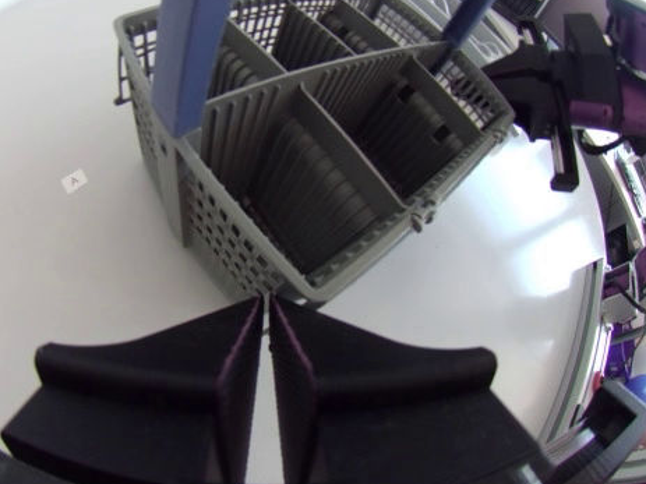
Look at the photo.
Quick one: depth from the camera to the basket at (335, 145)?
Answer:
I'd estimate 14.5 cm.
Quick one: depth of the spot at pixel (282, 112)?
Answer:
I'd estimate 14.7 cm.
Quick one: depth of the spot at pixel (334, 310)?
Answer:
I'd estimate 21.7 cm.
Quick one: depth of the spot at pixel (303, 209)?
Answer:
I'd estimate 17.2 cm.
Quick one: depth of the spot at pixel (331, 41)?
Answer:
I'd estimate 16.8 cm.
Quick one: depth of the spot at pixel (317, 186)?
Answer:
I'd estimate 15.8 cm.
